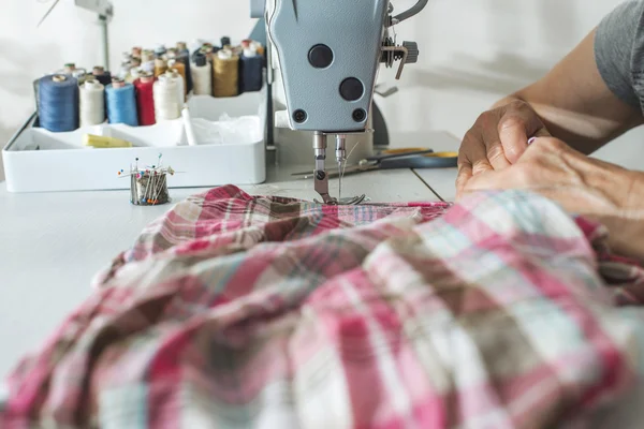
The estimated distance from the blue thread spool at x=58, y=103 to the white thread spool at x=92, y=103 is 4 centimeters.
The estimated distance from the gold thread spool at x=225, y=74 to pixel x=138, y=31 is 45 centimeters.
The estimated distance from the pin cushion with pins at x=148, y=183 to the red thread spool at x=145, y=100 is 19 centimeters.
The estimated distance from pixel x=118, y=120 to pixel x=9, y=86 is 63 centimeters.
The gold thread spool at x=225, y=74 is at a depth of 132 centimeters.
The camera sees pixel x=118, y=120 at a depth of 118 centimeters.
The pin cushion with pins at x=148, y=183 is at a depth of 102 centimeters.
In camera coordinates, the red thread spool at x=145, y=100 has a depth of 119 centimeters.
